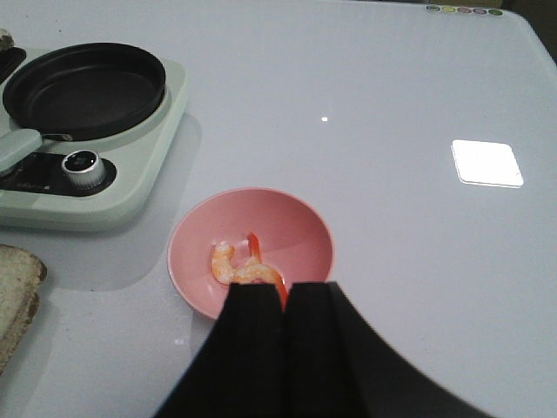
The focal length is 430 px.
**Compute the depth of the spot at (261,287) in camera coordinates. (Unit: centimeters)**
Approx. 10.3 cm

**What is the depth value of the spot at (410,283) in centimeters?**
Approx. 40.0 cm

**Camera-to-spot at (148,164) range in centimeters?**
Approx. 41.4 cm

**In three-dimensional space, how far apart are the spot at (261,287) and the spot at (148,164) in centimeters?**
Approx. 33.7 cm

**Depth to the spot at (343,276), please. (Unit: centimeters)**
Approx. 40.3 cm

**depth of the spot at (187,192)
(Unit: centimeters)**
Approx. 47.2 cm

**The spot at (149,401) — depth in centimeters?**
Approx. 32.5 cm

